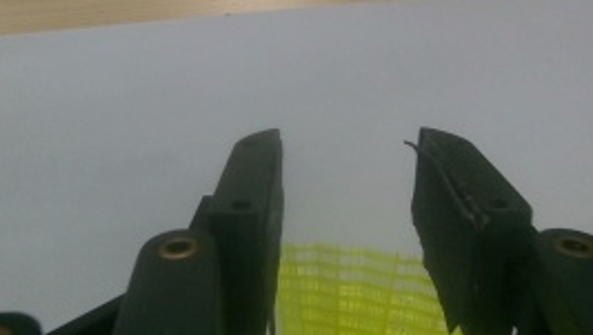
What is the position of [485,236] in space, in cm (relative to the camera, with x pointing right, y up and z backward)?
(2.9, -1.0, -7.3)

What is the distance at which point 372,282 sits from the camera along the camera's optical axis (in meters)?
0.162

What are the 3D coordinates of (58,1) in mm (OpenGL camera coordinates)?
(-129, 90, -255)

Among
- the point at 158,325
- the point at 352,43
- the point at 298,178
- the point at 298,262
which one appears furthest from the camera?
the point at 352,43

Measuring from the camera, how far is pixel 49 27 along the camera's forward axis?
24.4 cm

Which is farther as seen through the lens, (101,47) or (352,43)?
(352,43)

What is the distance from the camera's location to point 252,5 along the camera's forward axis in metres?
0.273

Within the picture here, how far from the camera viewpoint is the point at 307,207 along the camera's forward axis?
0.177 m

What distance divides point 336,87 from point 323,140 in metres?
0.032

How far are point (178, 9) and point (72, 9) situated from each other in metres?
0.056

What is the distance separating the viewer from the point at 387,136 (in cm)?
20.1

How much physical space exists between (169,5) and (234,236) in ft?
0.736

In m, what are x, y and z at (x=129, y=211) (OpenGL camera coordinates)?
(-0.058, -0.015, -0.168)

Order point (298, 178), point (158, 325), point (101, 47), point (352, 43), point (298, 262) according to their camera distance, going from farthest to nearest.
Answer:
point (352, 43) > point (101, 47) > point (298, 178) > point (298, 262) > point (158, 325)

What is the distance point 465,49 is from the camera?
238mm

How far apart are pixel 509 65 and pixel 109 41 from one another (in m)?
0.191

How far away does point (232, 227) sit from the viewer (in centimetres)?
7.3

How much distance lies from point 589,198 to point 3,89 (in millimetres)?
241

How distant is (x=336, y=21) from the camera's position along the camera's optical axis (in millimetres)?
239

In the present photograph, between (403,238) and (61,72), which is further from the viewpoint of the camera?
(61,72)

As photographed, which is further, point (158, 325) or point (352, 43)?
point (352, 43)

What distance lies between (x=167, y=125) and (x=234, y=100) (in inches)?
1.16

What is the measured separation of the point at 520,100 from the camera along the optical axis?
222 mm
